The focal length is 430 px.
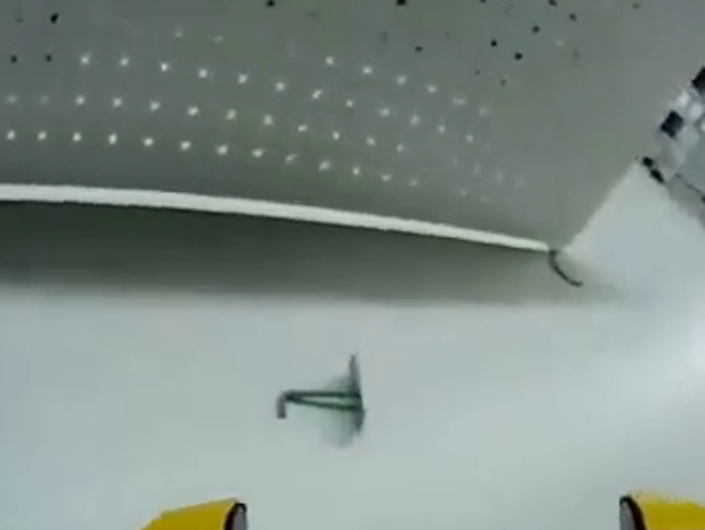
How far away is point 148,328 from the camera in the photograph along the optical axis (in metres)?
0.22

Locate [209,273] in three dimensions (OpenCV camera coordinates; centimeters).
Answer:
(-9.1, 0.4, 26.4)

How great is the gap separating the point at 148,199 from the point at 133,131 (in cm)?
5.4

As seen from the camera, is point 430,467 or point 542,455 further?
point 542,455

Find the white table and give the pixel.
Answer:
(15, 393)

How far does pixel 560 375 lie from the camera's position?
308 millimetres

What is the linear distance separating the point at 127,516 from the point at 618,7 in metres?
0.45

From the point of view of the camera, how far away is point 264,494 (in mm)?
175

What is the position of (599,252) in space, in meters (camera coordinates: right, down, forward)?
(0.348, -0.023, 0.546)

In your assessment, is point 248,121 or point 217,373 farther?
point 248,121

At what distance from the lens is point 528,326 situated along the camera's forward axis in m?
0.34

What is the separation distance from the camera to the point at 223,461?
18.0cm

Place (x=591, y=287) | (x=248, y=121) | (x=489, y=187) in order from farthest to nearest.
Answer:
(x=591, y=287) → (x=489, y=187) → (x=248, y=121)

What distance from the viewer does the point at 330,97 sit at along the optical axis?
27.5 centimetres

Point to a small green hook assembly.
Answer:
[325,402]

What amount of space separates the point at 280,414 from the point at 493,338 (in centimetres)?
17.9

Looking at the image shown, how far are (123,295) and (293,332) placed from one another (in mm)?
105

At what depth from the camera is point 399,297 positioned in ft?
1.02

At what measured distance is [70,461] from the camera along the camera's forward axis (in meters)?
0.15

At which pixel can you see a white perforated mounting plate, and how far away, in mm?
[240,23], 222 mm
